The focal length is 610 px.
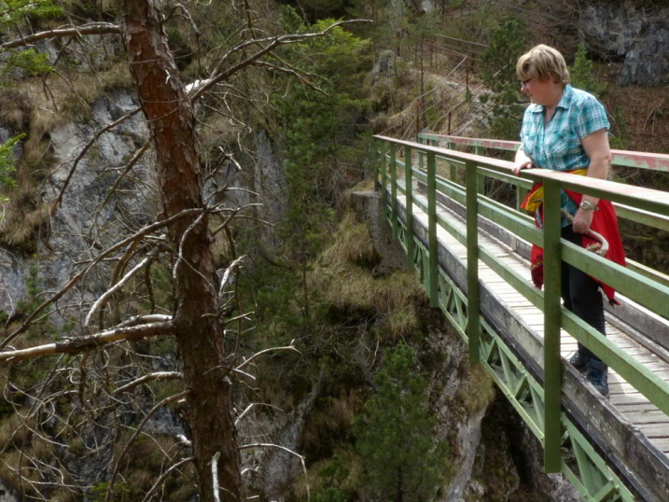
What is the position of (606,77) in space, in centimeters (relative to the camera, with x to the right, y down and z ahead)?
(765, -487, 1684)

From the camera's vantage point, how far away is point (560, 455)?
9.28 ft

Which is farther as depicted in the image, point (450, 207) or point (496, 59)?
point (496, 59)

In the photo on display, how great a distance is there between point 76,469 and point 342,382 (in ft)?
16.5

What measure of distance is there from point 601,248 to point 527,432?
952cm

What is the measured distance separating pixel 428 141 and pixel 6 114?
8.50 m

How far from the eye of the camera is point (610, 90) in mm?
16192

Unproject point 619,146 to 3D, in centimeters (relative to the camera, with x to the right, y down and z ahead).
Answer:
(495, -181, 1038)

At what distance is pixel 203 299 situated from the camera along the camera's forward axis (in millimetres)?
3542

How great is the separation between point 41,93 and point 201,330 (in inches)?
414

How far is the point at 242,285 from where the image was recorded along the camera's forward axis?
900 centimetres

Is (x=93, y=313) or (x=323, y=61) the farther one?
(x=323, y=61)

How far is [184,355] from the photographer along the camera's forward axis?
362 centimetres

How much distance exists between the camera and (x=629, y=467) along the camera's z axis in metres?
2.23

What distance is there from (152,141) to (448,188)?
2.82 metres

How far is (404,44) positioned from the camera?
1377cm

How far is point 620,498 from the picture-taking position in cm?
243

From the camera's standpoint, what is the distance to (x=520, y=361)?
136 inches

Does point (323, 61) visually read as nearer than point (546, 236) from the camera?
No

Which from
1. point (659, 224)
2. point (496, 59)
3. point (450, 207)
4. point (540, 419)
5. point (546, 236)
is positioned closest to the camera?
point (659, 224)

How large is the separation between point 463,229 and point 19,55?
4.29 m

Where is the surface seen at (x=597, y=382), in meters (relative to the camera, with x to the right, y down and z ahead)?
(1.19, 0.59, 2.71)

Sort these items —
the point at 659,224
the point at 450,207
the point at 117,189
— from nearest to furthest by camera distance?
1. the point at 659,224
2. the point at 117,189
3. the point at 450,207
